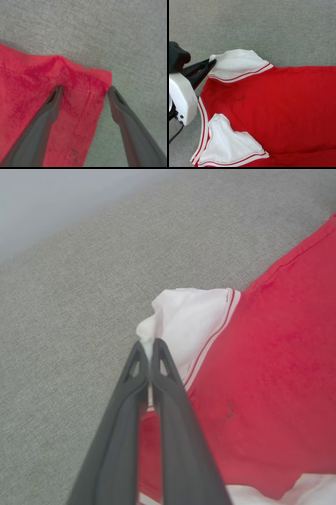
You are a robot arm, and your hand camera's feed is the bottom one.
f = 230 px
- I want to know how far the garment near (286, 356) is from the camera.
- Roughly 231mm
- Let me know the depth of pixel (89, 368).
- Roughly 227mm
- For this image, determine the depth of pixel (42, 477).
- Roughly 191mm
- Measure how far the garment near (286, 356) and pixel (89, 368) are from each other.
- Roughly 197mm
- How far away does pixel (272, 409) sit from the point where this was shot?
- Roughly 213mm
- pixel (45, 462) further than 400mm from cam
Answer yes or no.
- No
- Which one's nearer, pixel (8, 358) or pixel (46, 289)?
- Pixel (8, 358)
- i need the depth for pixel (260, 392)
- Roughly 217mm
